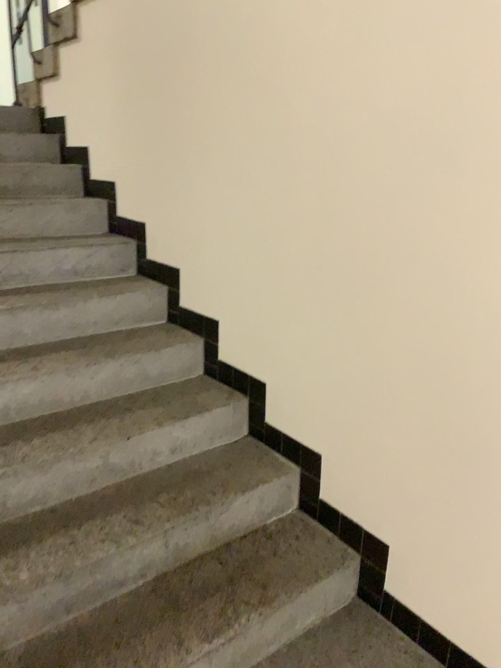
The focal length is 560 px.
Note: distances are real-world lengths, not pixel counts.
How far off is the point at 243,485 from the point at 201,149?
125 centimetres

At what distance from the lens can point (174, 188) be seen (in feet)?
7.60

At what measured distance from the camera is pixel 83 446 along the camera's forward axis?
1757 mm

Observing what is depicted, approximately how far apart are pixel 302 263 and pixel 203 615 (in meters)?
1.07

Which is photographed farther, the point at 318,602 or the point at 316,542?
the point at 316,542

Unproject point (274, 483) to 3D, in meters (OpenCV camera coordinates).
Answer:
(0.08, 0.53, 1.88)

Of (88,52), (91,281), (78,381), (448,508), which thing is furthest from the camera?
(88,52)

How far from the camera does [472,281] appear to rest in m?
1.32

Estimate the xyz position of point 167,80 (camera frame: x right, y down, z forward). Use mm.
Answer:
(-332, -988, 2234)

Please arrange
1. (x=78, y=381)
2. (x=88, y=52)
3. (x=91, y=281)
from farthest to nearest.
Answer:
1. (x=88, y=52)
2. (x=91, y=281)
3. (x=78, y=381)

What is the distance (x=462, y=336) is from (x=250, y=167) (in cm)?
95

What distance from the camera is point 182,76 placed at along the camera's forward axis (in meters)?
2.14

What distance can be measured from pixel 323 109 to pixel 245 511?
4.20 ft

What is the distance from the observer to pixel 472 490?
4.60ft

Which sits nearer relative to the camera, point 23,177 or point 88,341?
point 88,341

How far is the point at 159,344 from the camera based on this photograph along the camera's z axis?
7.31 feet

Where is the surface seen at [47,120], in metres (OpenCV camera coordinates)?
(-1.22, -1.24, 3.34)

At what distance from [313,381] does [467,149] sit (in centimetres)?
86

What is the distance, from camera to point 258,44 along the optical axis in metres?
1.78

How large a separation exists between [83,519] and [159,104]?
5.38ft

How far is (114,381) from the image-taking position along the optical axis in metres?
2.08

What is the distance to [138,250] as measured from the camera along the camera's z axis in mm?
2660

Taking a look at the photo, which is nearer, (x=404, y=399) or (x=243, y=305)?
(x=404, y=399)
